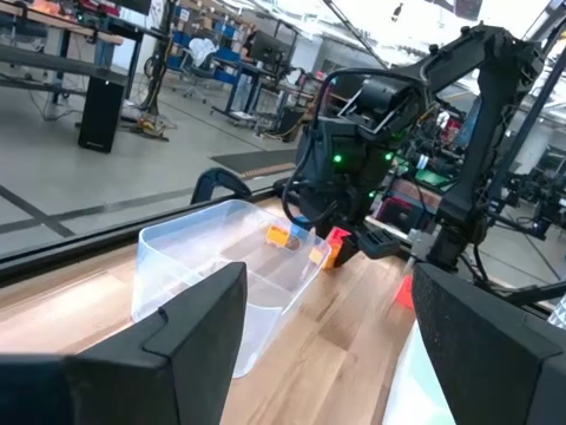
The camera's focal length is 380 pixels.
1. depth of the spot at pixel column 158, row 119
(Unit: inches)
~166.3 in.
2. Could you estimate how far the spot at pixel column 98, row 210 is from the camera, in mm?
~2263 mm.
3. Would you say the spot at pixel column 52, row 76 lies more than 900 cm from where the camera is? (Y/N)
N.
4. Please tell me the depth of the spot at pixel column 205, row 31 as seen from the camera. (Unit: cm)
~464.7 cm.
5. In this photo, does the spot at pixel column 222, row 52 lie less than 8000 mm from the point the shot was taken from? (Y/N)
Y.
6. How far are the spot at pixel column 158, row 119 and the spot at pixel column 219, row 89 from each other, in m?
~1.204 m.
